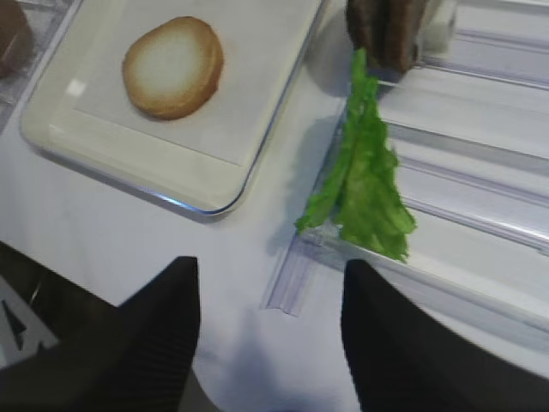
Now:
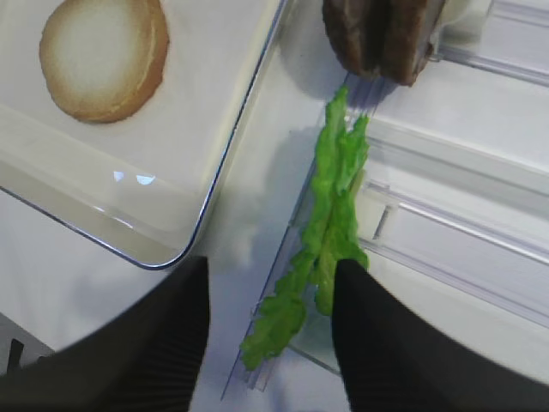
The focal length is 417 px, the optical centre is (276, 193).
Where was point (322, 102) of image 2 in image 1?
[340, 98]
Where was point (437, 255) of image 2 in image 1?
[427, 197]
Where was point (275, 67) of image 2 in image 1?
[304, 77]
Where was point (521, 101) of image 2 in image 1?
[480, 90]
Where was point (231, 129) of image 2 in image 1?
[269, 119]
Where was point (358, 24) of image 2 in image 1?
[369, 21]
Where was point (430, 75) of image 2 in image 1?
[415, 78]
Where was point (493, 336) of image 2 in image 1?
[473, 252]
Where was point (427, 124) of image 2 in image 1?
[416, 108]
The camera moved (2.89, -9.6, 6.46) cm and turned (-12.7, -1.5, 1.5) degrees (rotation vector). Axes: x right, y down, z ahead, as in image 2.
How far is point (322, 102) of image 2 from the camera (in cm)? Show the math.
Match in image 1: (340, 98)
Lens distortion: small
With the camera's turn undone = (340, 98) rotated by (12.7, 1.5, -1.5) degrees = (353, -9)
Parallax in y = -9 - 102 = -111 px
Pixels from centre = -9 - 193 = -202 px
Depth = (focal length × move down - pixels from centre × move ahead) / parallax = (417 × (-9.6) - (-202) × 6.46) / (-111) = (-4003.2 - (-1304.92)) / (-111) = -2698.28 / (-111) = 24.3 cm
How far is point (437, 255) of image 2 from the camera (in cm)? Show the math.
Match in image 1: (427, 197)
Lens distortion: small
With the camera's turn undone = (427, 197) rotated by (12.7, 1.5, -1.5) degrees = (442, 98)
Parallax in y = 98 - 255 = -157 px
Pixels from centre = 98 - 193 = -95 px
Depth = (focal length × move down - pixels from centre × move ahead) / parallax = (417 × (-9.6) - (-95) × 6.46) / (-157) = (-4003.2 - (-613.7)) / (-157) = -3389.5 / (-157) = 21.6 cm
